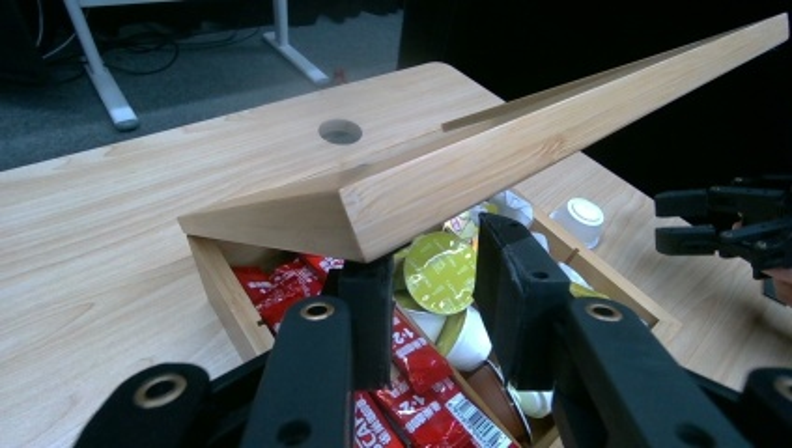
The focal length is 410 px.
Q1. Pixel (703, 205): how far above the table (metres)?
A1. It's 0.07 meters up.

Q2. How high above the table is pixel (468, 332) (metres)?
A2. Its height is 0.05 meters.

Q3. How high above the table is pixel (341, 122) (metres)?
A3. Its height is 0.00 meters.

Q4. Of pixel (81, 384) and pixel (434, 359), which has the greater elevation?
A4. It's pixel (434, 359).

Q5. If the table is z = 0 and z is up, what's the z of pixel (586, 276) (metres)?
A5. Its height is 0.07 meters.

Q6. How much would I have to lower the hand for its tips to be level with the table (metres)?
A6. I'd estimate 0.19 meters.

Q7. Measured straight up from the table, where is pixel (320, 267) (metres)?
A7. It's 0.07 meters up.

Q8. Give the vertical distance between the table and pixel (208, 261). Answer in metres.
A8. Its height is 0.07 meters.

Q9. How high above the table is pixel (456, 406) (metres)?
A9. Its height is 0.07 meters.

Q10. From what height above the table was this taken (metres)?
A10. The camera is at 0.28 meters.

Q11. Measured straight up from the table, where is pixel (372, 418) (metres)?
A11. Its height is 0.08 meters.

